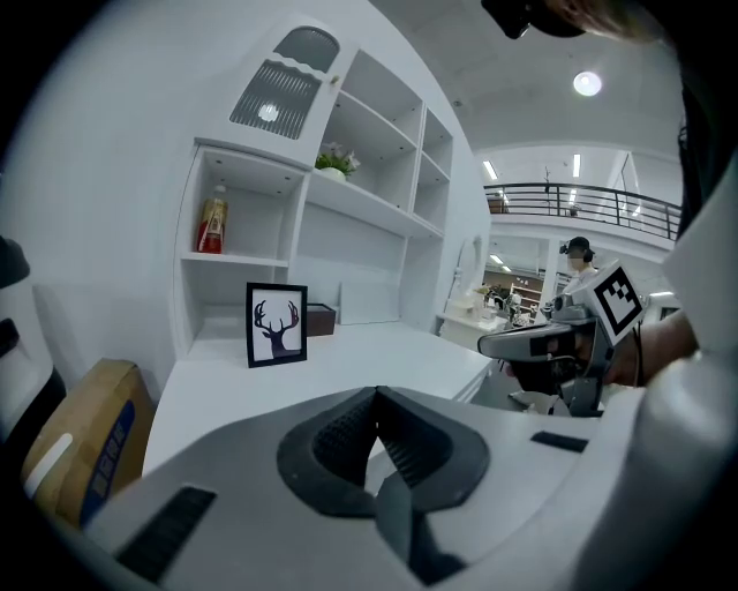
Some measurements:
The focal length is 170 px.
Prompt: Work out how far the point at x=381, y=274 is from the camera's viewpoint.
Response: About 95 centimetres from the camera.

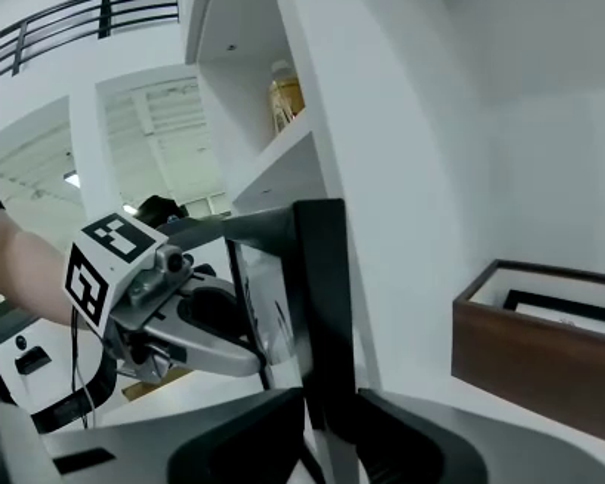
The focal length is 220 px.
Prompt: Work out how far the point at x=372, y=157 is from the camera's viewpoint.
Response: About 12 centimetres from the camera.

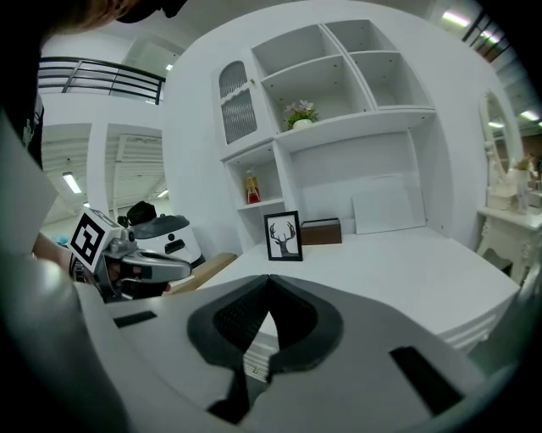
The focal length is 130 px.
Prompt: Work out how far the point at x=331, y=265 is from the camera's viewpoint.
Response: About 41 centimetres from the camera.

